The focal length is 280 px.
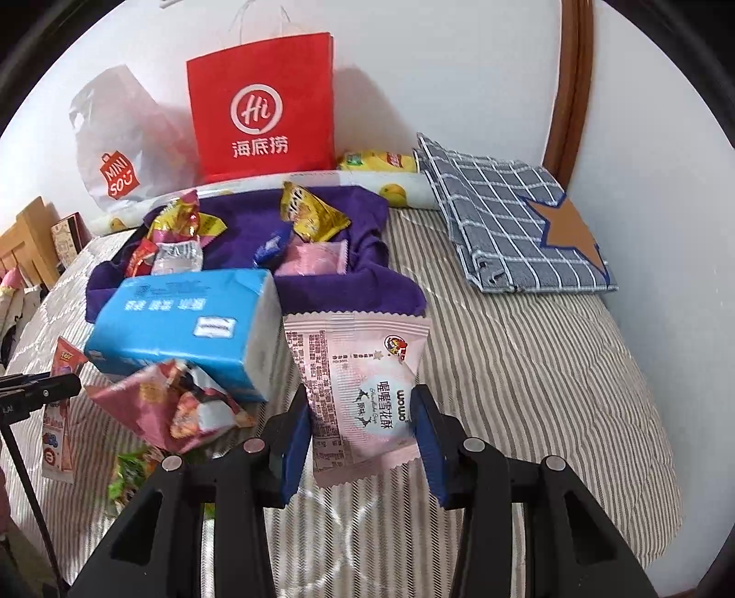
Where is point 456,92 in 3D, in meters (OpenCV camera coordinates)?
(0.178, -0.434, 0.388)

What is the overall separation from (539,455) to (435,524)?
93 mm

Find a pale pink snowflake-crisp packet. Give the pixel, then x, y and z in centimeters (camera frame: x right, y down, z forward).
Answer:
(363,391), at (0.0, 2.8, 10.8)

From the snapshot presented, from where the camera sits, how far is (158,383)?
118 mm

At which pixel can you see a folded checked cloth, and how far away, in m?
[515, 230], 0.318 m

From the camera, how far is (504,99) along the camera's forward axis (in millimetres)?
383

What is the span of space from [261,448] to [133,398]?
3.88 inches

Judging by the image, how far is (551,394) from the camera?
0.196 meters

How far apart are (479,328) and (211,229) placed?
321 millimetres

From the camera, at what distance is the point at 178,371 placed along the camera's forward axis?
0.129m

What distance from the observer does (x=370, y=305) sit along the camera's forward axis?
245mm

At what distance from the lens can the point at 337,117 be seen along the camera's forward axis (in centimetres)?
43.4

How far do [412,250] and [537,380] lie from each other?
0.668 ft

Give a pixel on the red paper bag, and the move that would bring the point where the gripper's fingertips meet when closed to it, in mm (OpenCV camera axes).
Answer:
(262, 106), offset (-151, -353, 183)

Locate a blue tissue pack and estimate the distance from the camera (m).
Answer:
(193, 327), 0.156 m

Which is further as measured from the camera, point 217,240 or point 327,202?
point 327,202

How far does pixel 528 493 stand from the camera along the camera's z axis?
0.201ft

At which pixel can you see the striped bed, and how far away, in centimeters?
(528, 368), 21.5 centimeters

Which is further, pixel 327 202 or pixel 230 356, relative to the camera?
pixel 327 202

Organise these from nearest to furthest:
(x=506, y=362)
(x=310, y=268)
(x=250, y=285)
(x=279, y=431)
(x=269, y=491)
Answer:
(x=269, y=491) < (x=279, y=431) < (x=250, y=285) < (x=506, y=362) < (x=310, y=268)

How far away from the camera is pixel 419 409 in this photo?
0.101m

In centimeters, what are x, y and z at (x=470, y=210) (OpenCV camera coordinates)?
(12.5, -12.7, 29.6)
